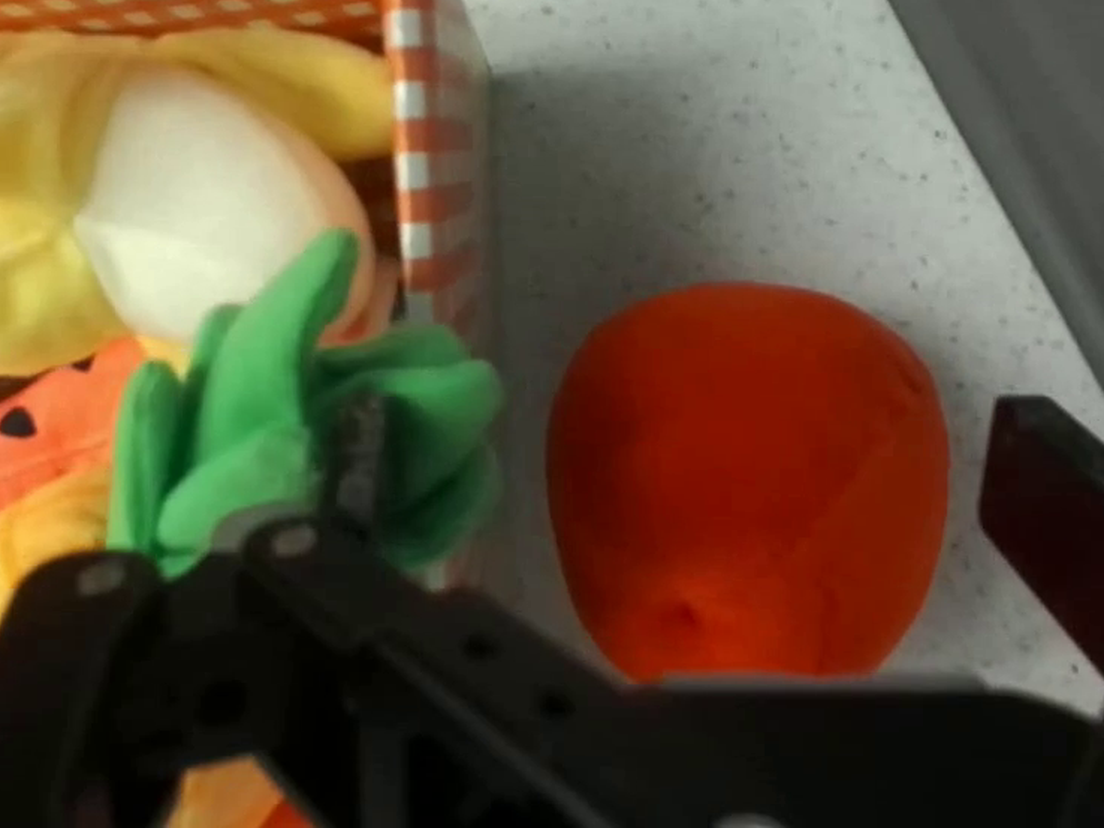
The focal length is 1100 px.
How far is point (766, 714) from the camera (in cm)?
9.2
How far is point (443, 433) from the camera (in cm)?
15.5
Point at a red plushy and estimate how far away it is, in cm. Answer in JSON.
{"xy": [745, 485], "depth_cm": 17.8}
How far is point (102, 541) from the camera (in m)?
0.182
